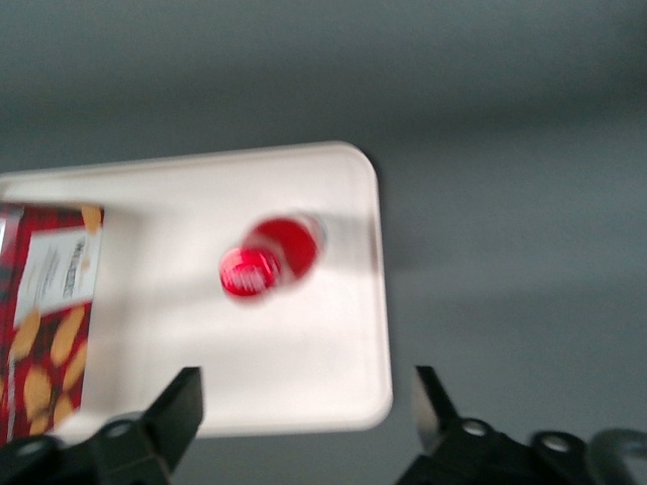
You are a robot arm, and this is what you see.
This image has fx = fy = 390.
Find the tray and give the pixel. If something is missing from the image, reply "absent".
(344, 384)
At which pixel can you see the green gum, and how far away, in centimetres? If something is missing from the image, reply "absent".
absent
